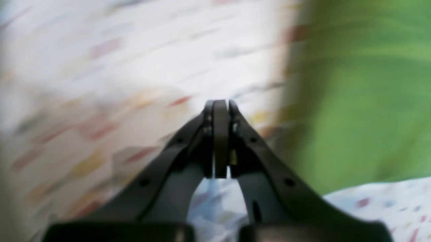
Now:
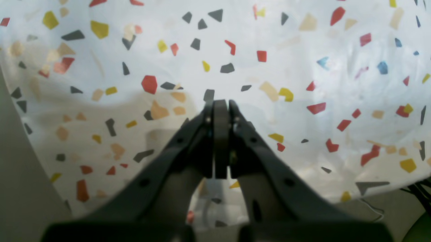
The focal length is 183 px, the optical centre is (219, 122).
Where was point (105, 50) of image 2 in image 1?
hidden
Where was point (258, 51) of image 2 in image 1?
hidden
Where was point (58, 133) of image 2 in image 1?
out of view
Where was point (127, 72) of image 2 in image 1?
hidden
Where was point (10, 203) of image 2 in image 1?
out of view
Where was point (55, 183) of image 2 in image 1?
out of view
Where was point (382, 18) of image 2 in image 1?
[381, 184]
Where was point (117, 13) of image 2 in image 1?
hidden
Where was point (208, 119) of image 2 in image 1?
on the gripper
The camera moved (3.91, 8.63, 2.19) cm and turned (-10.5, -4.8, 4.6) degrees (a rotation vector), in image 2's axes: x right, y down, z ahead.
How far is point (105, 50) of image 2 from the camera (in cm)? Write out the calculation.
In image 1: hidden, so can't triangulate
Depth by eye ≈ 13.6 cm
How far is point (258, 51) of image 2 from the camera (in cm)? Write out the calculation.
In image 1: hidden, so can't triangulate
Depth by eye ≈ 13.5 cm
